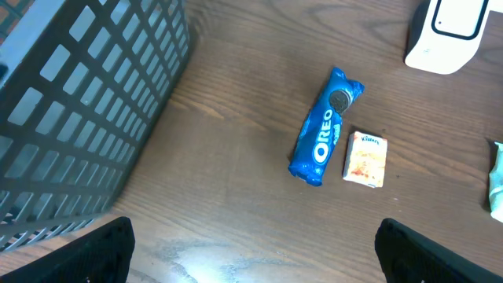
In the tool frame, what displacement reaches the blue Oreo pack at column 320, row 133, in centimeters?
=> In the end effector's own frame, reaching the blue Oreo pack at column 320, row 133 takes a move of 10.1 centimetres right, 8.5 centimetres down and 28.2 centimetres forward.
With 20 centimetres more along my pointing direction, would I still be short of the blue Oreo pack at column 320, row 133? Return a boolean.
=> True
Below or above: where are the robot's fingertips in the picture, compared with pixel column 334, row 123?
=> In the picture, the robot's fingertips are below pixel column 334, row 123.
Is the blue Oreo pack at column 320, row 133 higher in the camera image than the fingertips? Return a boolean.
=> True.
